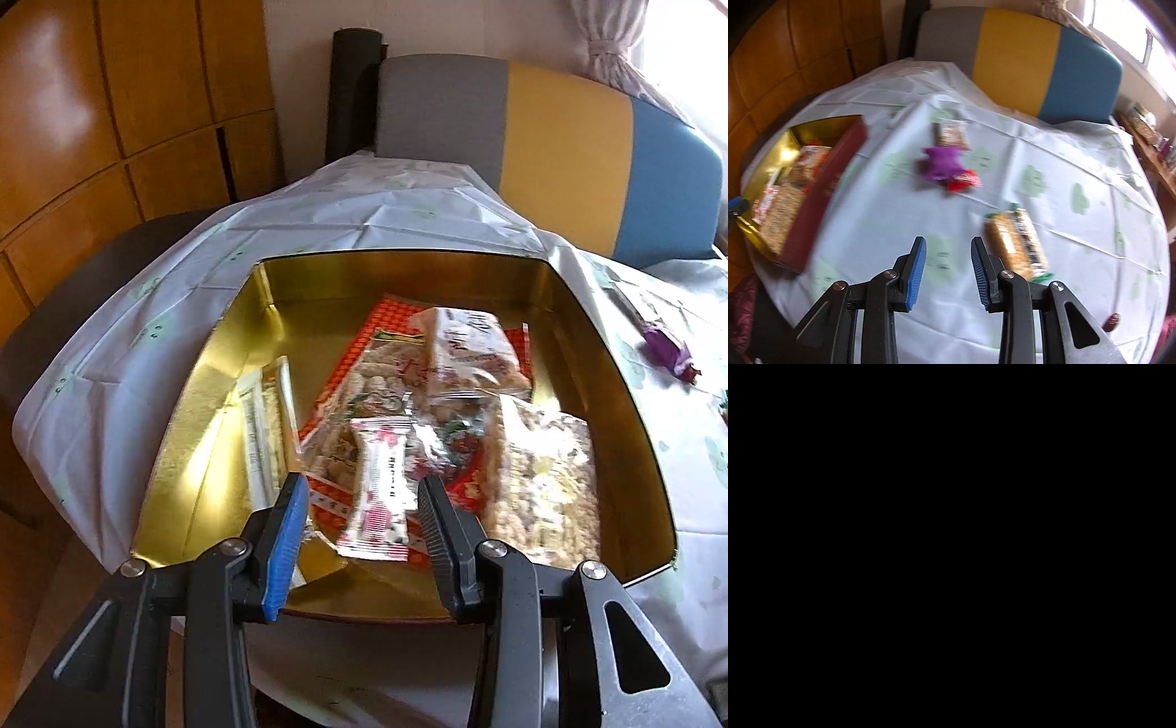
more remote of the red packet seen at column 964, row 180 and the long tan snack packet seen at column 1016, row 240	the red packet
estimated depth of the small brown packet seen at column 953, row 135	26.7 centimeters
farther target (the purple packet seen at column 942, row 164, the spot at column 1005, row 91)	the spot at column 1005, row 91
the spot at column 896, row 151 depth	25.5 centimeters
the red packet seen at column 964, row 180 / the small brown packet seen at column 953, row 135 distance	9.1 centimeters
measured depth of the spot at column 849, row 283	15.3 centimeters
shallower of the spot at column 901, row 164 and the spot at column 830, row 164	the spot at column 830, row 164
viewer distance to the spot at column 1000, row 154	26.9 centimeters
